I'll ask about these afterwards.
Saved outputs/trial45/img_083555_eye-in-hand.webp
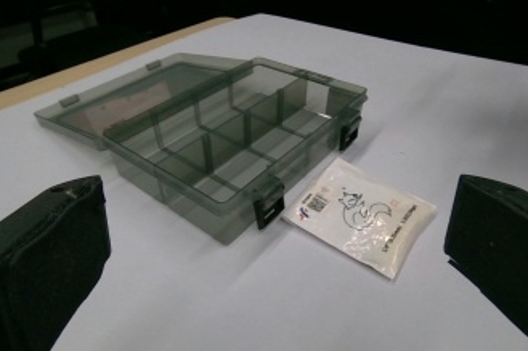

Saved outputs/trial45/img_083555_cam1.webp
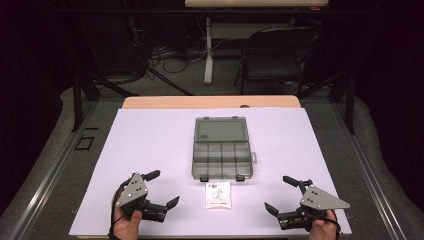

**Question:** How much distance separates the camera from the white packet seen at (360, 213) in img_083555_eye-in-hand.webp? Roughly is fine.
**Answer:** 25 cm

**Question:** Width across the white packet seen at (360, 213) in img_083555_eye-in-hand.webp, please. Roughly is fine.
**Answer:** 8 cm

